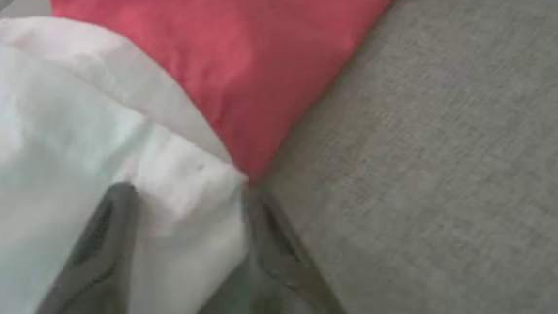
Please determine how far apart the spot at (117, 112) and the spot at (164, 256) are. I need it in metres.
~0.034 metres
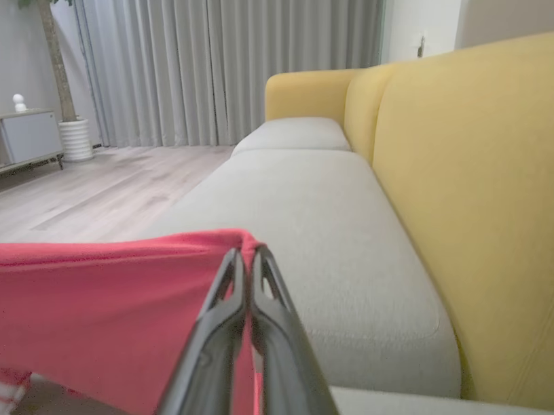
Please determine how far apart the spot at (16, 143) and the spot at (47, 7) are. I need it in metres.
~1.247 metres
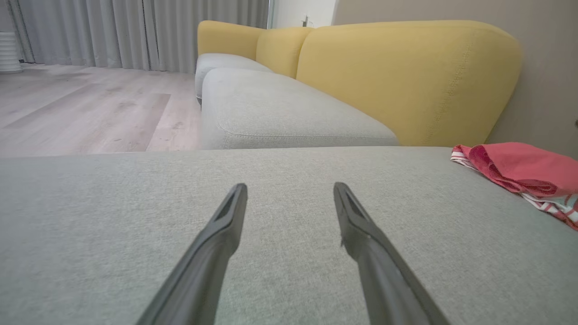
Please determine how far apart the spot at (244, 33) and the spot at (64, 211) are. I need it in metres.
~2.604 metres
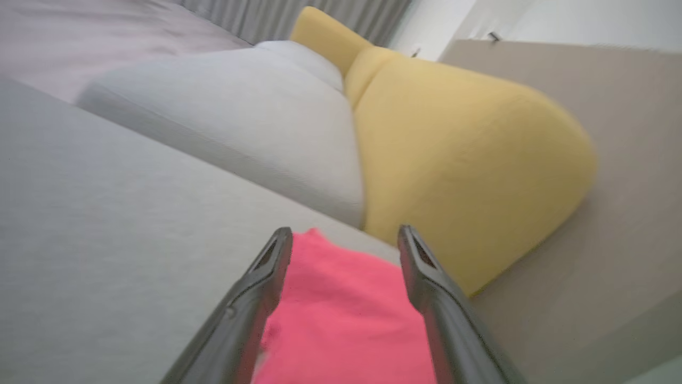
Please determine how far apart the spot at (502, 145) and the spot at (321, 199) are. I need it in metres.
~0.317 metres
